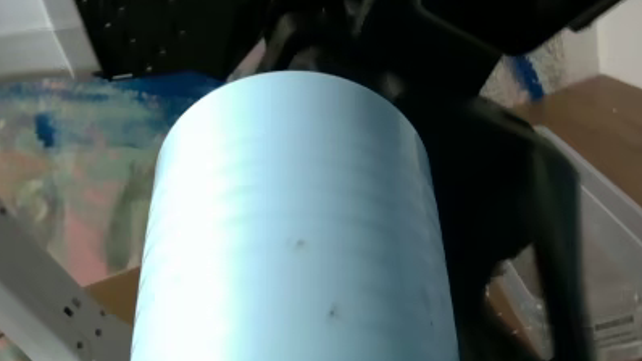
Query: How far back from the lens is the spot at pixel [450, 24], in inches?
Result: 5.9 in
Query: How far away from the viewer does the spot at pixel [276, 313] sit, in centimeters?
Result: 7.9 cm
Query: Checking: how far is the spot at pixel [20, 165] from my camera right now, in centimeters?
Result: 91.4 cm
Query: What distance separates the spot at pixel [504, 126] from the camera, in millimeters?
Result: 165 mm
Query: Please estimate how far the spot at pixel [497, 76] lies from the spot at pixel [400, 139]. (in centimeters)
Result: 92.3 cm
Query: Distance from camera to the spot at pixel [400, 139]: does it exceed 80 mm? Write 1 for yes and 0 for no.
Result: 1
